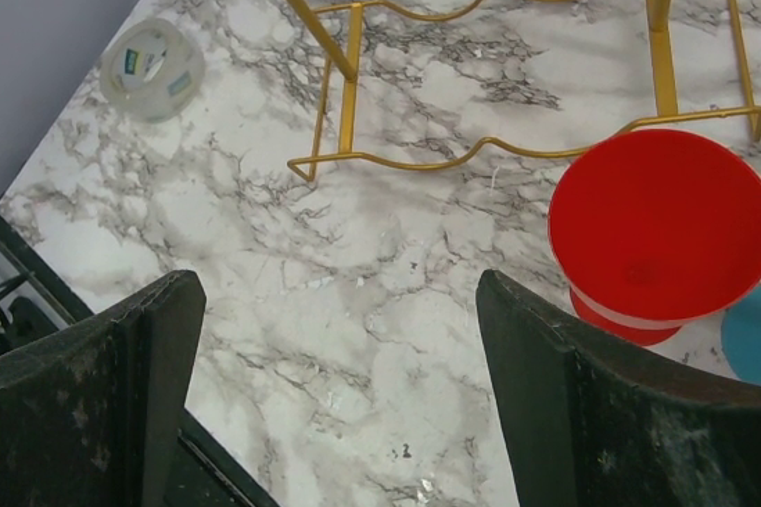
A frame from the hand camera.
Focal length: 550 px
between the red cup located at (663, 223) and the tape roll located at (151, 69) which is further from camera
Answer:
The tape roll is further away.
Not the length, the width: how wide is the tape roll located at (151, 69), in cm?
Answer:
roughly 10.7cm
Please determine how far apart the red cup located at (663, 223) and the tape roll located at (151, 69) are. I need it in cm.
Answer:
Just about 52.0cm.
